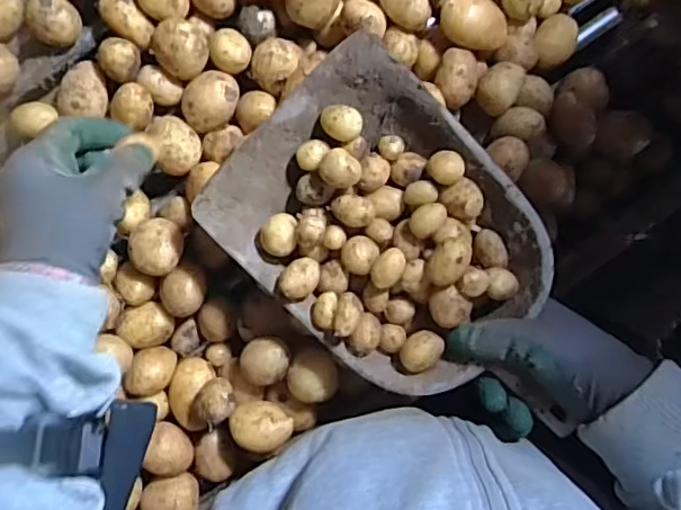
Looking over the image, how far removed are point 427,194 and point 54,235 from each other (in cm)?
25.7

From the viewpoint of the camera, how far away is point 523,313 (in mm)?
474

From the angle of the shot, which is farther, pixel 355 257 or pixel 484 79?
pixel 484 79

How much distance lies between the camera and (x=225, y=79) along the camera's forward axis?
52.7 cm

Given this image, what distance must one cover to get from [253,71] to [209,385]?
0.875 ft

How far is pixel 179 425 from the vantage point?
550mm

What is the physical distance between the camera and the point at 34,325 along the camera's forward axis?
35.4 centimetres

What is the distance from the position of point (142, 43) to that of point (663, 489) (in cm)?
51.1

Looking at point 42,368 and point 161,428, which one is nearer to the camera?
point 42,368

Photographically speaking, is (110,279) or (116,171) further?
(110,279)

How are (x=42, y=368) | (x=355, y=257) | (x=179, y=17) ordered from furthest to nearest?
(x=179, y=17), (x=355, y=257), (x=42, y=368)

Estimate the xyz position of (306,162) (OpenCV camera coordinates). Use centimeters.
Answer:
(-2.5, -6.8, 46.3)

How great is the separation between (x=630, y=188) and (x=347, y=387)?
0.322 metres

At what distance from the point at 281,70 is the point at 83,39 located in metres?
0.178

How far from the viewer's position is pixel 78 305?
38.2 cm

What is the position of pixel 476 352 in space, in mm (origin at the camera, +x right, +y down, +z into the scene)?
(101, 73, 468)

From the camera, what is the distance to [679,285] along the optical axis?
1.917 feet

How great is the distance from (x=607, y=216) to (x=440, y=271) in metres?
0.232

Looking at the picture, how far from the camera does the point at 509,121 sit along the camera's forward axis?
1.751 ft

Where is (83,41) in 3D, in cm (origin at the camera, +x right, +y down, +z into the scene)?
(-22.3, -18.6, 54.3)

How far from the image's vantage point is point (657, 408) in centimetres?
41.7

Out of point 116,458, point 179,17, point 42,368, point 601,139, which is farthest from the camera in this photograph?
point 601,139

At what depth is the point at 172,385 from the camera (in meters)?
0.547
